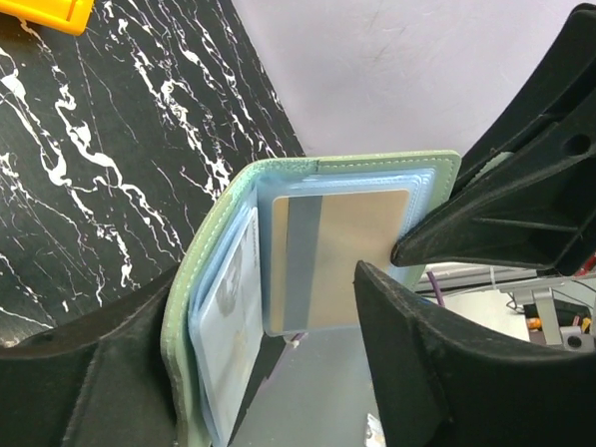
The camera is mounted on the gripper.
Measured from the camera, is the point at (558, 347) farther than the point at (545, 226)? yes
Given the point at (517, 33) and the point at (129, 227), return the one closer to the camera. the point at (129, 227)
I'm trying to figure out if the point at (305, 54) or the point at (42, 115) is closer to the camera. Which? the point at (42, 115)
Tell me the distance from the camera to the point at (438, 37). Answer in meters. 0.574 m
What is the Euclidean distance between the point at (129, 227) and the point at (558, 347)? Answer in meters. 0.861 m
